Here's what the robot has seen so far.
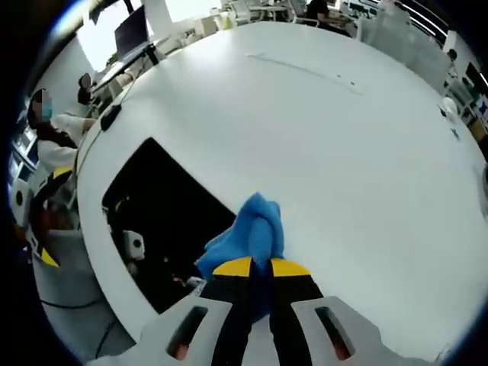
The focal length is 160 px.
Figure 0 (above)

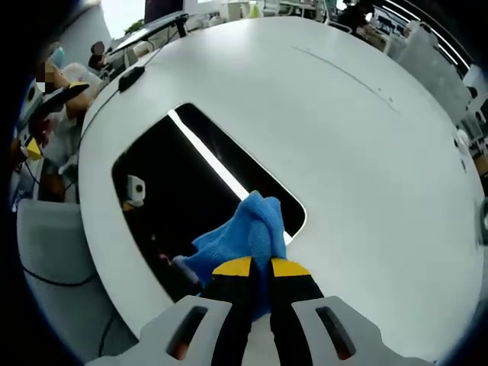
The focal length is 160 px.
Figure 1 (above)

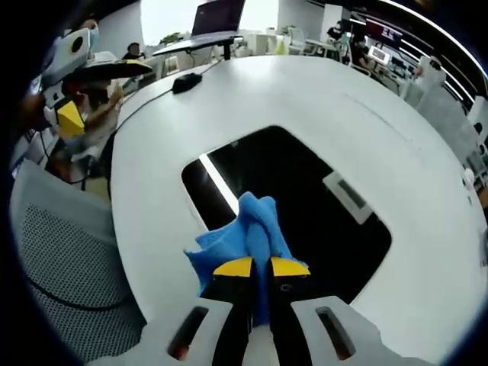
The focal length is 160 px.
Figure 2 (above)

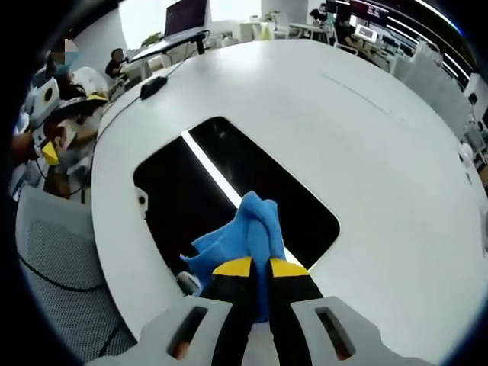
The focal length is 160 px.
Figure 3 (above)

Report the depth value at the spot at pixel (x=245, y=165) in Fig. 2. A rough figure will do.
0.18 meters
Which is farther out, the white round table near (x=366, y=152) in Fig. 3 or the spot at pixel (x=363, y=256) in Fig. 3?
The white round table near (x=366, y=152) in Fig. 3
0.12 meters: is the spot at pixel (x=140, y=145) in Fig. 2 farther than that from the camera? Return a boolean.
True
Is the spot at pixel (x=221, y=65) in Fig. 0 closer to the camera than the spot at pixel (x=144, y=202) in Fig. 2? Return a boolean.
False
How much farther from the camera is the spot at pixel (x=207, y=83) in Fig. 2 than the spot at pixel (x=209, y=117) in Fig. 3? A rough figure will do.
0.12 meters
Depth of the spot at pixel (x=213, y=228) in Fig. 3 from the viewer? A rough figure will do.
0.14 meters
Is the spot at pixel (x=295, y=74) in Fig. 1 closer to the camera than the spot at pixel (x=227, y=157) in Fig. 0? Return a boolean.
False
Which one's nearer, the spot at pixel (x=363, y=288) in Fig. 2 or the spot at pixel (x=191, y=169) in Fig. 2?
The spot at pixel (x=363, y=288) in Fig. 2
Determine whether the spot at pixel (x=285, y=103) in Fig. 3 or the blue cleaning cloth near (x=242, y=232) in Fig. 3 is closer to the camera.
The blue cleaning cloth near (x=242, y=232) in Fig. 3
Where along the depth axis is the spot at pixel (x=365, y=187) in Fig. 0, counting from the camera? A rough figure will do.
0.15 meters
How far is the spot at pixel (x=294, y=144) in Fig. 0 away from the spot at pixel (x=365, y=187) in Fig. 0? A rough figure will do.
0.10 meters
